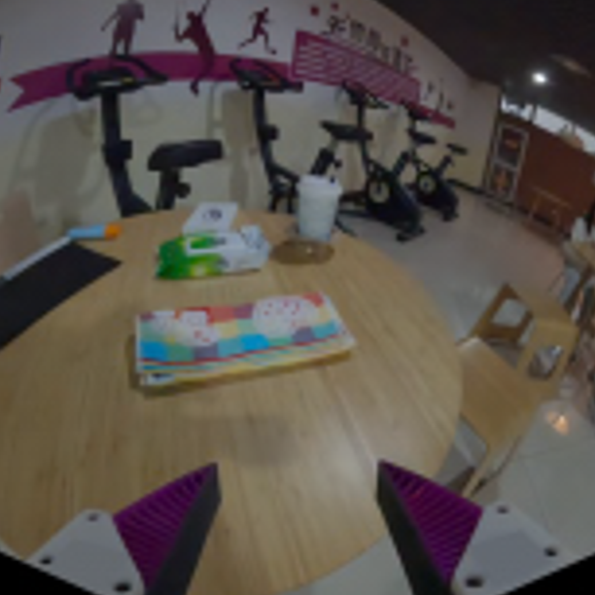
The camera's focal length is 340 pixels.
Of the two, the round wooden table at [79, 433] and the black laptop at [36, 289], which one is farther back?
the black laptop
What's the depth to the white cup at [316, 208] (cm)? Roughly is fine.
66 centimeters
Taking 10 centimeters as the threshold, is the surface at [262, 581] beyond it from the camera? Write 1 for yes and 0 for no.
1
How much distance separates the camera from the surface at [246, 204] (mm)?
2881 millimeters
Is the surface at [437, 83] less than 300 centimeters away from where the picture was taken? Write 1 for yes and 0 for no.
0
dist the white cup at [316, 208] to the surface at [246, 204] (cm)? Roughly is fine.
236 centimeters
